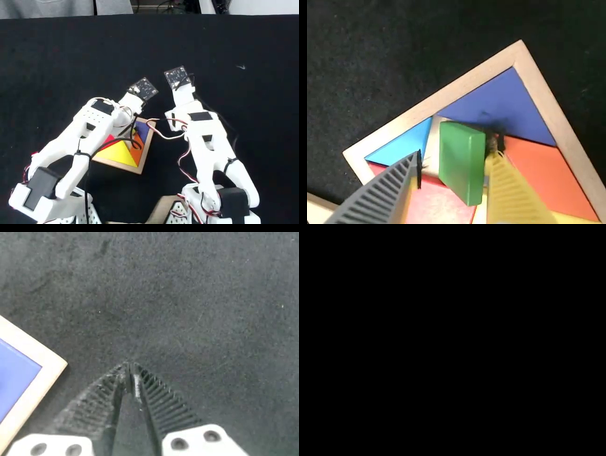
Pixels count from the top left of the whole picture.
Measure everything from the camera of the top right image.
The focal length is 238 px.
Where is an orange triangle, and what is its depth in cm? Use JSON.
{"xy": [543, 173], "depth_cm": 13.3}
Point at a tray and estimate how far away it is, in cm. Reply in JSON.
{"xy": [543, 100], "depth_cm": 12.6}
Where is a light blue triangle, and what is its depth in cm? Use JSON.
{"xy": [401, 147], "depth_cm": 14.3}
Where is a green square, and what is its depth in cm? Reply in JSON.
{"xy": [461, 160], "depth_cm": 11.3}
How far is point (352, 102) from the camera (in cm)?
14.5
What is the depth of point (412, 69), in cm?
13.6
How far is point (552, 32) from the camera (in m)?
0.122
